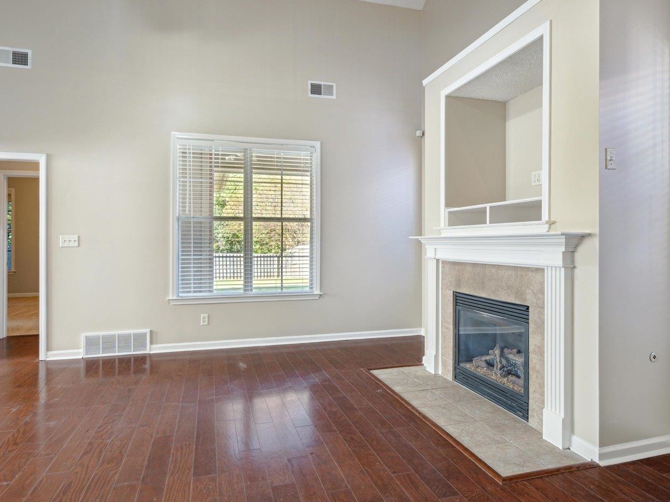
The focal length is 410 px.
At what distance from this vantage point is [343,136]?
5057 mm

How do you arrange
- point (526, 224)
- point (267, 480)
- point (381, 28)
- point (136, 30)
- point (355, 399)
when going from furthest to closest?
1. point (381, 28)
2. point (136, 30)
3. point (355, 399)
4. point (526, 224)
5. point (267, 480)

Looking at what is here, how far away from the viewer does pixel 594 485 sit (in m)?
2.06

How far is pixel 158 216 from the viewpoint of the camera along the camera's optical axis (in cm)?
447

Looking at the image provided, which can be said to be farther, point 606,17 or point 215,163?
point 215,163

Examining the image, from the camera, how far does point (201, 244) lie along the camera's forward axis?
460 cm

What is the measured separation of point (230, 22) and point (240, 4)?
9.6 inches

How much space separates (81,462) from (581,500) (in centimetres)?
253

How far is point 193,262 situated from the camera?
458 centimetres

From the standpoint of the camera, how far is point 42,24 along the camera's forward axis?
4.14 m

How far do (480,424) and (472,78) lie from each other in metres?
2.52

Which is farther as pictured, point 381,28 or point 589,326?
point 381,28

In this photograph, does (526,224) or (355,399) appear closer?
(526,224)

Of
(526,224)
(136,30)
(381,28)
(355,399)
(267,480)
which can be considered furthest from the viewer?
(381,28)

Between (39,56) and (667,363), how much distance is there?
5.82m

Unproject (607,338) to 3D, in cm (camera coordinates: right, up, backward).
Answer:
(146, -47, -225)

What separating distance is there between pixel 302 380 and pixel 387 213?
8.13 feet

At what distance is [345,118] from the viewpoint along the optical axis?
506 centimetres

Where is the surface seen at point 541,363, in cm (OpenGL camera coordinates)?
(126, -69, -256)

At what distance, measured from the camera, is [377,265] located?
17.1 ft

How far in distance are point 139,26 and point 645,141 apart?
4.70 m

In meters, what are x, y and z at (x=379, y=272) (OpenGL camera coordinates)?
(0.56, -0.28, -5.22)

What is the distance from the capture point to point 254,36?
4.75 meters
